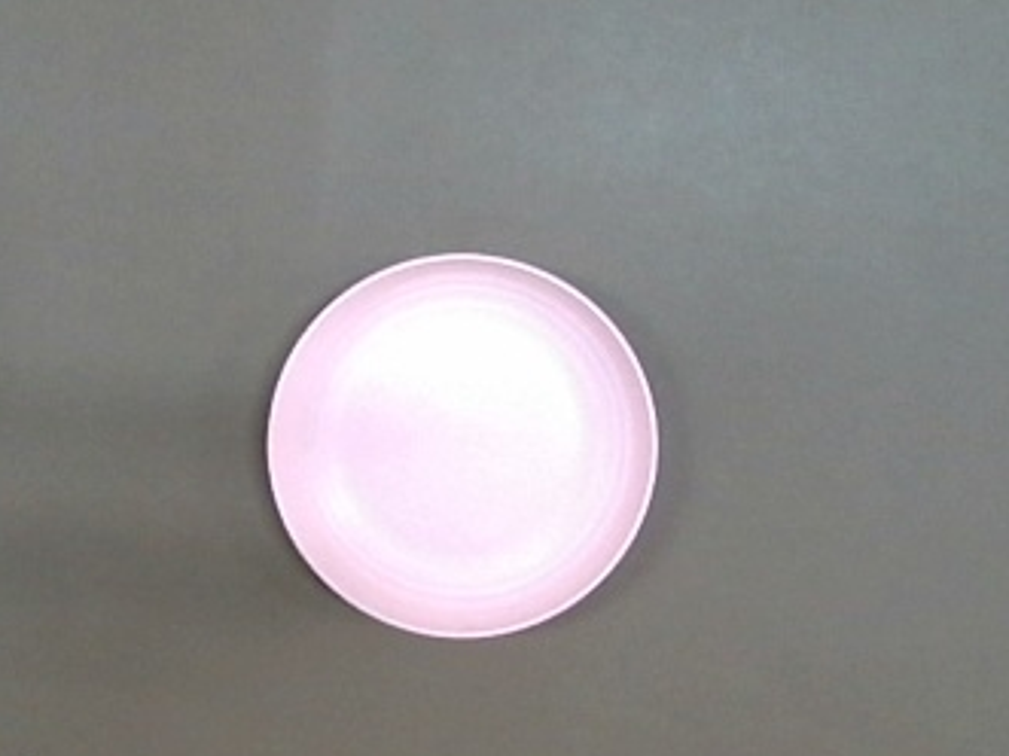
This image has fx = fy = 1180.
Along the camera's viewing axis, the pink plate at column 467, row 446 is 61.2 cm out.
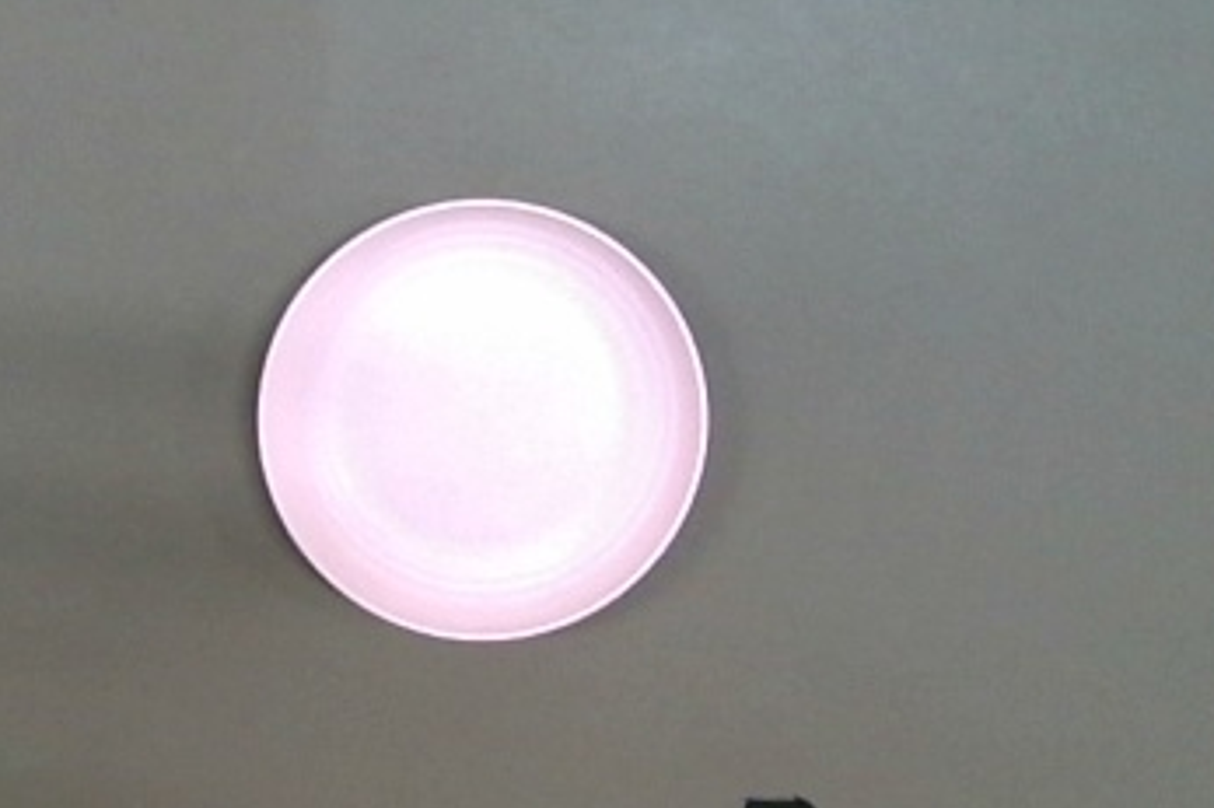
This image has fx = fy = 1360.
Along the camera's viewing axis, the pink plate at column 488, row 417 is 61.1 cm out.
